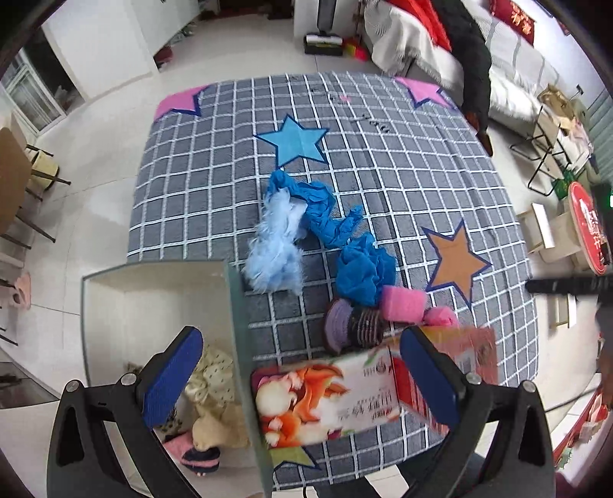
- From this vantage point, how far off is the white box at x=153, y=303?
- 28.3 centimetres.
- Where in the image can you see a flat carton?
- x=333, y=398
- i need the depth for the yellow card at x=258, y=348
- No yellow card in view.
- how far apart the spot at pixel x=277, y=202 and the spot at pixel x=489, y=153
- 172.5 centimetres.
- Tell me if the spot at pixel x=195, y=405 is beyond 9.7 centimetres from the camera. (yes/no)
- Yes.
